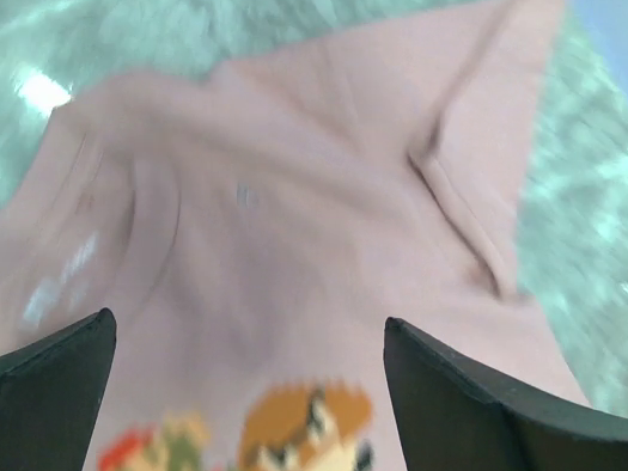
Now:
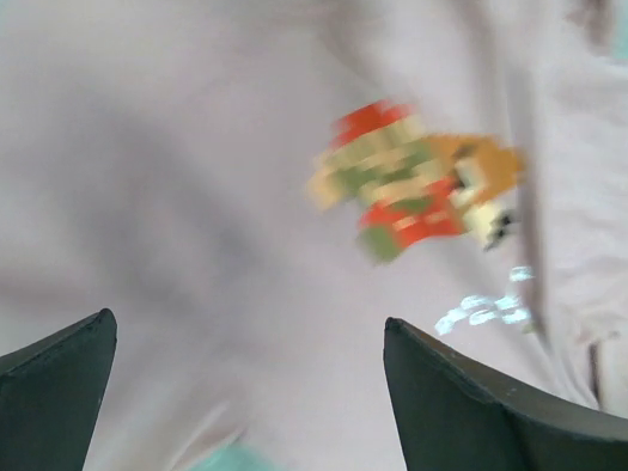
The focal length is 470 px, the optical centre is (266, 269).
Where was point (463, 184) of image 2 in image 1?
hidden
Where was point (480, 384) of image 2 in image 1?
on the gripper
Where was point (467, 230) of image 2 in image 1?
hidden
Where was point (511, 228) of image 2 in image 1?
hidden
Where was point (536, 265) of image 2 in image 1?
hidden
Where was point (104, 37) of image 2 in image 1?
hidden
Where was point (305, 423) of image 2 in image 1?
out of view
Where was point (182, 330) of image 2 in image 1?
out of view
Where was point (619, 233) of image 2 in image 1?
hidden
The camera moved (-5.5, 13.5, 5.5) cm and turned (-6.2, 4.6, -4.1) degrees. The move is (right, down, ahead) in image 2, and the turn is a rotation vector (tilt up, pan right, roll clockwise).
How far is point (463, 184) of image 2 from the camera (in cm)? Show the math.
In image 1: hidden, so can't triangulate
Estimated depth ≈ 30.4 cm
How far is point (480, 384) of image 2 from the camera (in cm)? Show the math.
In image 1: it moves with the camera, so can't triangulate
Estimated depth ≈ 9.1 cm
